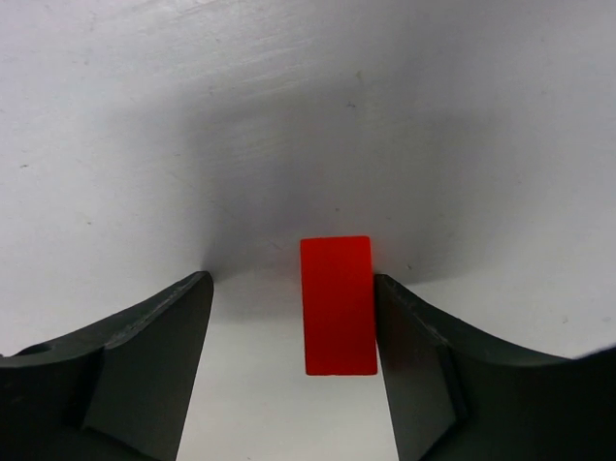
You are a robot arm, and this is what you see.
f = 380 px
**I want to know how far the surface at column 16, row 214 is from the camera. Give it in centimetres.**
The depth is 13.2 centimetres.

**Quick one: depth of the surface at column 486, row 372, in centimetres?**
Estimated at 5.6 centimetres.

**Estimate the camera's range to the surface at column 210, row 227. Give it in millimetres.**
Approximately 134 millimetres.

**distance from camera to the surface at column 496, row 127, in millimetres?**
It's about 111 millimetres away.

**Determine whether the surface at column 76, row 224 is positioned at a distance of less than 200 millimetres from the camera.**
yes

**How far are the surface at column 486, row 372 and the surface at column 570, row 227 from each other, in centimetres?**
About 10.2 centimetres apart.

